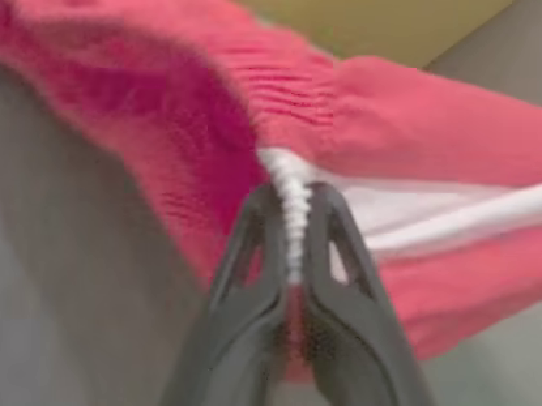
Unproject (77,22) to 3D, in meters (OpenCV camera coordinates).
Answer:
(-0.046, -0.043, 0.151)

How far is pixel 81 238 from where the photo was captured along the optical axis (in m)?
0.19

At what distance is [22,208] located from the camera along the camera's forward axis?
0.18 metres

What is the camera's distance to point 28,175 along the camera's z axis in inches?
7.46

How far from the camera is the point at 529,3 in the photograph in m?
0.86

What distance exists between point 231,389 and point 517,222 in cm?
9.3

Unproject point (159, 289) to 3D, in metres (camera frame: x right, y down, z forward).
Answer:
(-0.035, 0.027, 0.206)

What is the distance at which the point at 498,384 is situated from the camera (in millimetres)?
403

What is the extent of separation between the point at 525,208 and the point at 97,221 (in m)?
0.13

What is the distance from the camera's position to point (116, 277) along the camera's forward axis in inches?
7.69

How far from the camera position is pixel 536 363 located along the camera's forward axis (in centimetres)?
49.2

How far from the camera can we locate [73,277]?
0.600 ft

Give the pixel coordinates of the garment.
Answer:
(135, 54)

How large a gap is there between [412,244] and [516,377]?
355 mm
